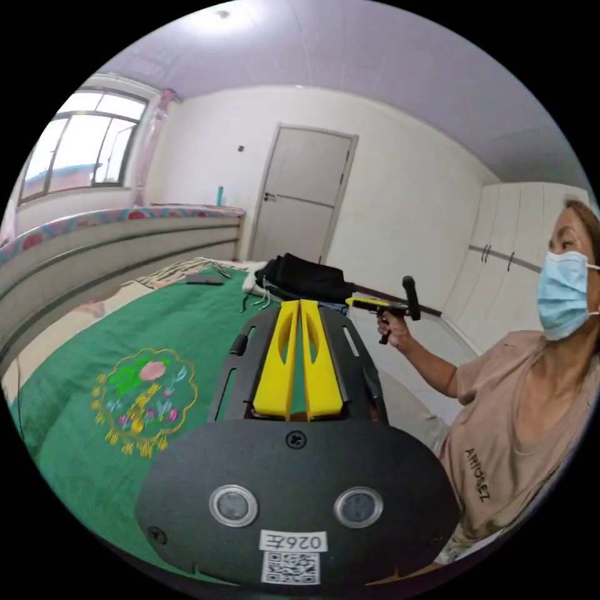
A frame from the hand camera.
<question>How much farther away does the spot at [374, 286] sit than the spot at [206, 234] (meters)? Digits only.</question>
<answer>0.73</answer>
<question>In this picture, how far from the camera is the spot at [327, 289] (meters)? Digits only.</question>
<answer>0.85</answer>
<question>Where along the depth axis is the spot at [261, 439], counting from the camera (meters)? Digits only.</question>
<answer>0.05</answer>
